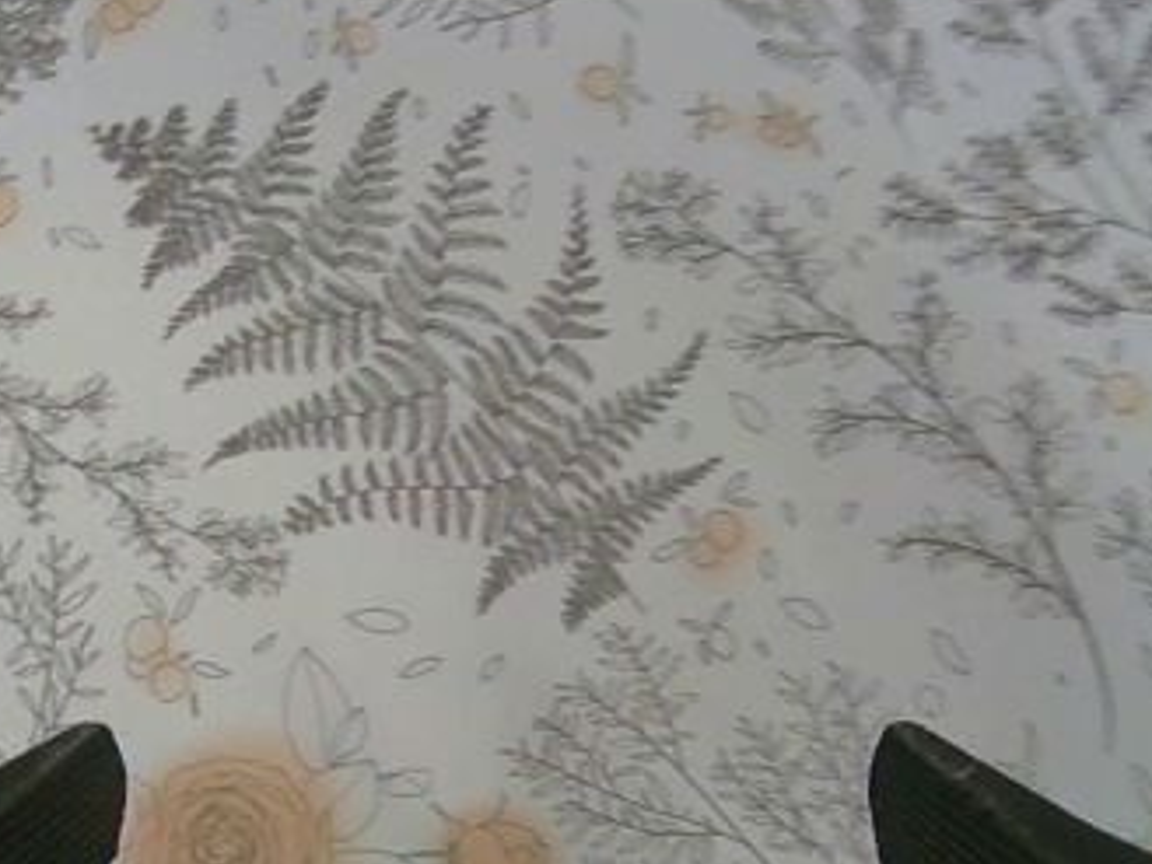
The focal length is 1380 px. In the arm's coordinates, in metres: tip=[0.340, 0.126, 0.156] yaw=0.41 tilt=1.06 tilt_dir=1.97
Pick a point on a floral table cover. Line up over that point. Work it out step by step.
Floral table cover: pixel (491, 285)
Spot straight below the gripper: (490, 794)
Offset right in the picture: about 0.000 m
Offset up in the picture: about 0.111 m
Picture right, in the arm's axes = (cos(yaw), sin(yaw)) = (cos(0.41), sin(0.41)) = (0.917, 0.399)
Picture up, in the arm's axes = (-sin(yaw), cos(yaw)) = (-0.399, 0.917)
Move = offset right * picture right + offset up * picture up = 0.000 * (0.917, 0.399) + 0.111 * (-0.399, 0.917) = (-0.044, 0.102) m
New position = tip + move = (0.340, 0.126) + (-0.044, 0.102) = (0.296, 0.228) m
Distance to move = sqrt((-0.044)^2 + 0.102^2) = 0.111 m
Lined up before moving (within 0.02 m)? 0.111 >= 0.02, so no
